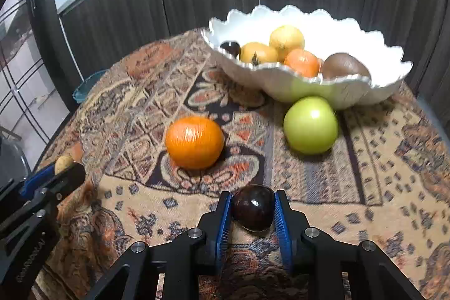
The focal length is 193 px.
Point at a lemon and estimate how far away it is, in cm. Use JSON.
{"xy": [287, 38], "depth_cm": 22.5}
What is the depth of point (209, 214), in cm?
9.2
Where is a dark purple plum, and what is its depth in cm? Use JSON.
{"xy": [254, 206], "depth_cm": 10.5}
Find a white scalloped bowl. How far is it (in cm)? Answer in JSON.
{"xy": [383, 90], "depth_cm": 14.6}
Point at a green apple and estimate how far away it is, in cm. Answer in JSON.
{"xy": [310, 125], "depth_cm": 14.1}
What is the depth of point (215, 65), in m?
0.27
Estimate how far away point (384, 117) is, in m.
0.20
